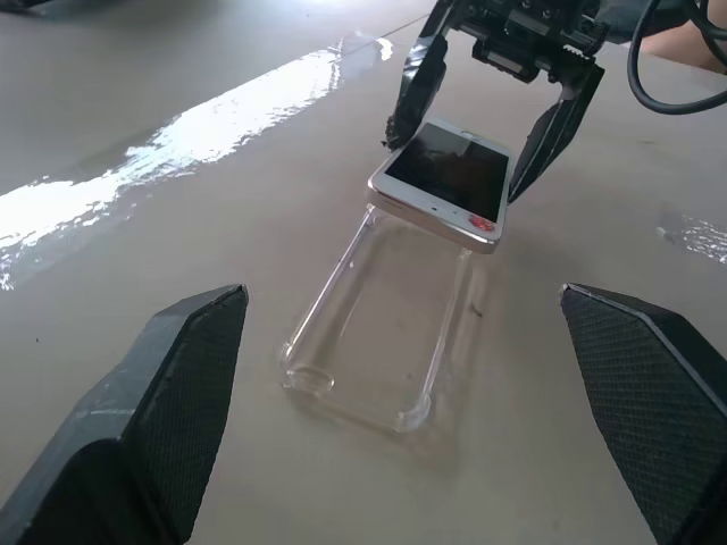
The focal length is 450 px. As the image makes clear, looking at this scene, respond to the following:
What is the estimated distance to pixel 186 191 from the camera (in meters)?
0.228

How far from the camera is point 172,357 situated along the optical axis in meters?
0.066

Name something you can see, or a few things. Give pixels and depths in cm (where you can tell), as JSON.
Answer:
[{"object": "clear case", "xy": [375, 330]}, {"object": "smartphone", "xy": [445, 178], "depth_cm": 20.2}]

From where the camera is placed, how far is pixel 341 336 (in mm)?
184

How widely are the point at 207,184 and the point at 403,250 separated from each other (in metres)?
0.108

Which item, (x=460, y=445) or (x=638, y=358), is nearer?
(x=638, y=358)

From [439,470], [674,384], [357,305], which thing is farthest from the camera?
[357,305]

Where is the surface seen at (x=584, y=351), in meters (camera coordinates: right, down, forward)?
(0.045, 0.016, 0.092)

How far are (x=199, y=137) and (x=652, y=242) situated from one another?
27.9cm

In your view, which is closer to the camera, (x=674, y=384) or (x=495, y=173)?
(x=674, y=384)

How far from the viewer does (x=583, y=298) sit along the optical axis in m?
0.093

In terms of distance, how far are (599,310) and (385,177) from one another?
0.392 ft

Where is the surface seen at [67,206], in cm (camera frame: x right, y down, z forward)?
(-13.7, -3.1, 20.5)

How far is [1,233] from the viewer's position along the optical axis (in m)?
0.186

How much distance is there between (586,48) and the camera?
0.201 m

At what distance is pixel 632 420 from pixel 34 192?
0.246m

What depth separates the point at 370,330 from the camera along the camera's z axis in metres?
0.189

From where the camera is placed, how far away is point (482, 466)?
6.05 inches
